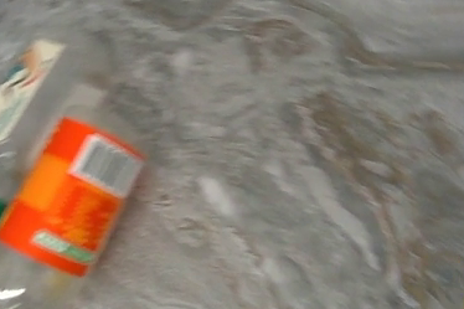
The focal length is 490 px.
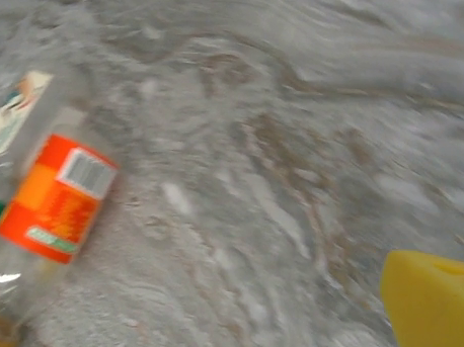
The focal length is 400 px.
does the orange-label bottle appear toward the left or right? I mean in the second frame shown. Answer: left
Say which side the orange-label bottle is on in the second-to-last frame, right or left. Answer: left
